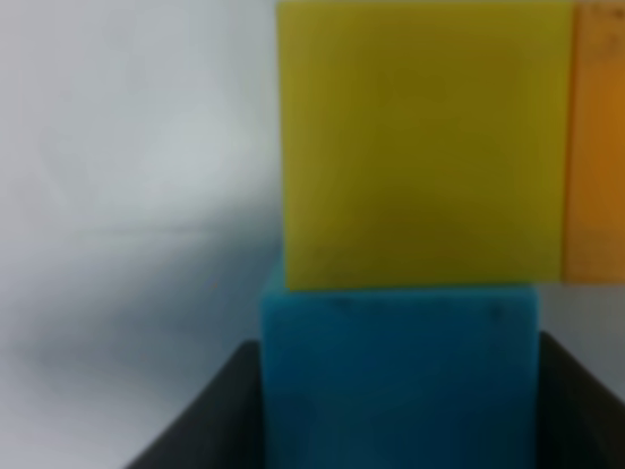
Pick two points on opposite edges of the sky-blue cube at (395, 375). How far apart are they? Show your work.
Physical size ≈ 3.9 cm
Opposite edges: (263, 375), (537, 375)
Apparent size = 537 − 263 = 274 px
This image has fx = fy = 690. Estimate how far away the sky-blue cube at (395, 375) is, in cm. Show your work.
Distance from the camera = focal length × physical size / apparent size = 690 × 3.9 / 274 = 9.8 cm
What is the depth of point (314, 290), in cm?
9.6
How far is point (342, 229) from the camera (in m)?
0.095
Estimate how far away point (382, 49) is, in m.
0.092
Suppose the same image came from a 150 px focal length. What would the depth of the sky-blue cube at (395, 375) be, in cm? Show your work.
Distance from the camera = focal length × physical size / apparent size = 150 × 3.9 / 274 = 2.1 cm
